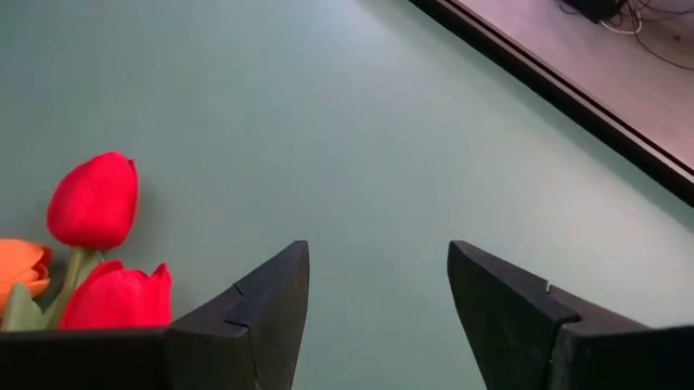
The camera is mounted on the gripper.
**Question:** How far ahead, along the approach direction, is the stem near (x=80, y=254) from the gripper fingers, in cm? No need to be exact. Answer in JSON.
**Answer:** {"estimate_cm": 3}

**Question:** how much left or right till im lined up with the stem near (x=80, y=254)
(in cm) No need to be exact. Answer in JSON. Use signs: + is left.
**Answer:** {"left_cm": 13}

